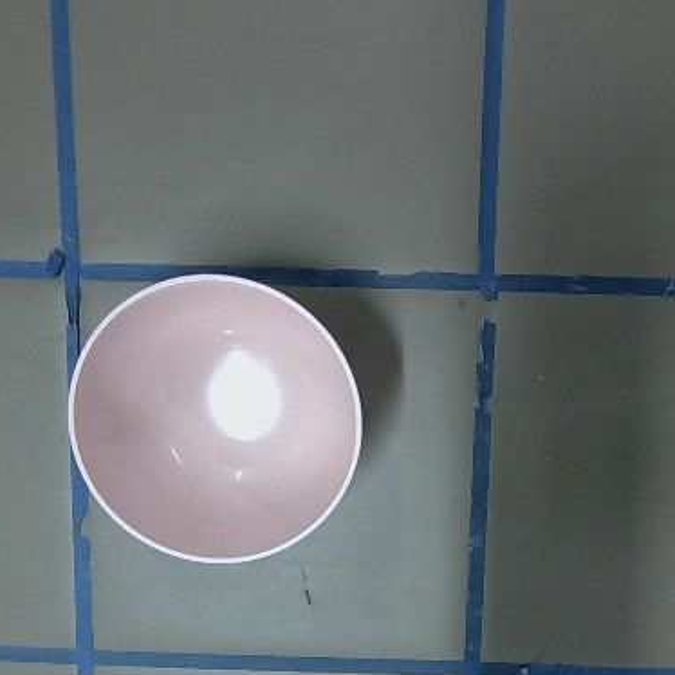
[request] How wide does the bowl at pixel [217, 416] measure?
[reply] 14.9 cm
